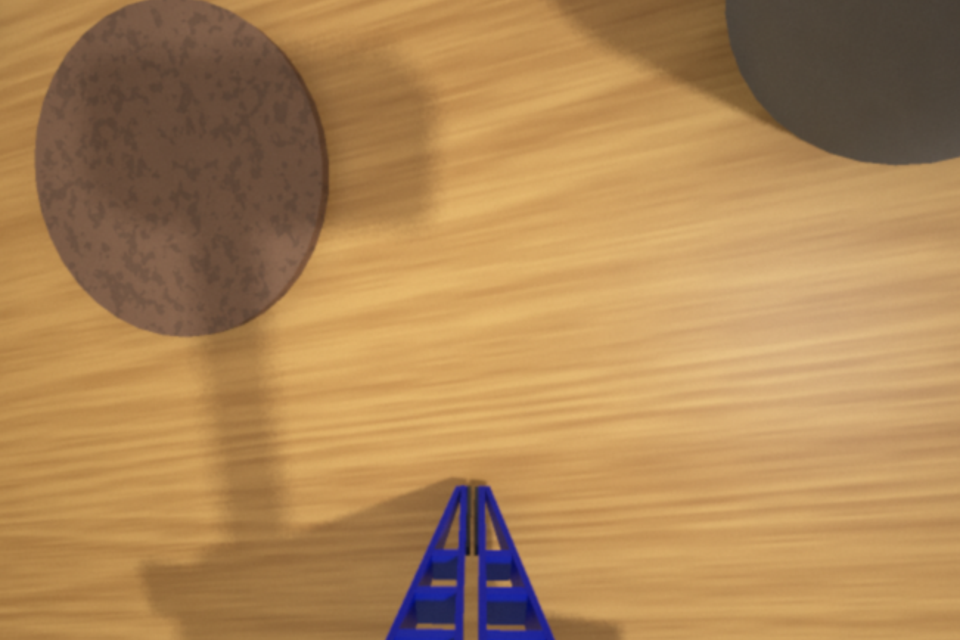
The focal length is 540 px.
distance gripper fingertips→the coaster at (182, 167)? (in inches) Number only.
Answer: 4.8
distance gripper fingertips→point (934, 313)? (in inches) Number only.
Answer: 4.6
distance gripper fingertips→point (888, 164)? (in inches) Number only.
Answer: 5.0
